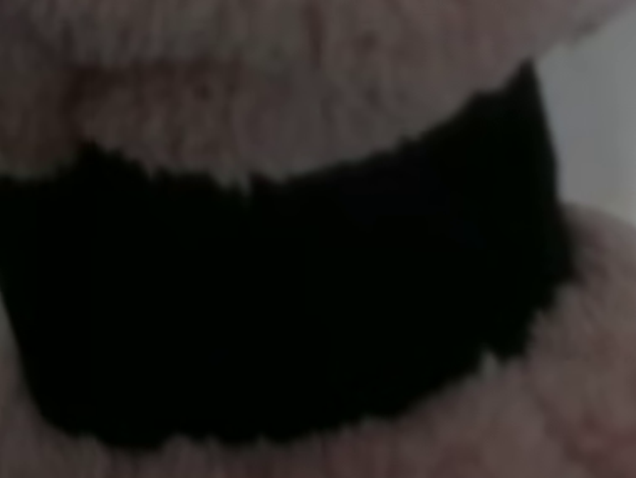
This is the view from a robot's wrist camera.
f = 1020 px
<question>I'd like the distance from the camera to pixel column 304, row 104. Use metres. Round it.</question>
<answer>0.07 m</answer>
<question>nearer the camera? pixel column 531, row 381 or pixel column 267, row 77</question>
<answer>pixel column 267, row 77</answer>
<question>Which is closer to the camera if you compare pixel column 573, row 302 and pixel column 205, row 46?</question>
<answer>pixel column 205, row 46</answer>
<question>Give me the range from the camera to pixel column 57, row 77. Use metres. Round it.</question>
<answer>0.07 m</answer>
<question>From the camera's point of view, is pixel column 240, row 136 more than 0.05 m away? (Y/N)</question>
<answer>Y</answer>
